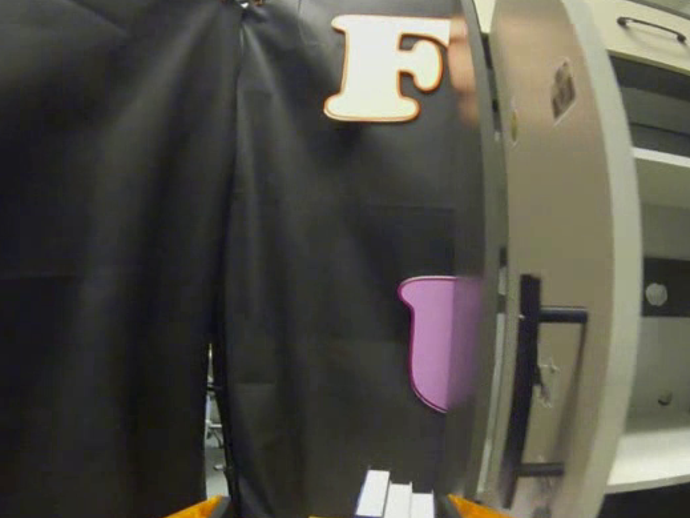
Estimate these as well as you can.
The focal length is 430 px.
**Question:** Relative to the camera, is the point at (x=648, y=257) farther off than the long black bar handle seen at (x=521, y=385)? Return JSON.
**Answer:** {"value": true}

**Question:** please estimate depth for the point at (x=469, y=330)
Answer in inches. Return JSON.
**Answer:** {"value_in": 18.3}

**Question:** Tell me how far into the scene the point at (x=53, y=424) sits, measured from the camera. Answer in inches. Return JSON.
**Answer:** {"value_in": 13.6}

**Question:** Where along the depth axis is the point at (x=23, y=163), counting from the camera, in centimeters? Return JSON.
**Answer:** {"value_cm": 34.4}

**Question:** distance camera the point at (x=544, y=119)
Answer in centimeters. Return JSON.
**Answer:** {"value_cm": 26.5}

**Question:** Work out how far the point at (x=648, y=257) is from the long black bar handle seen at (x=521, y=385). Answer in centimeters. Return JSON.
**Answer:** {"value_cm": 60.9}

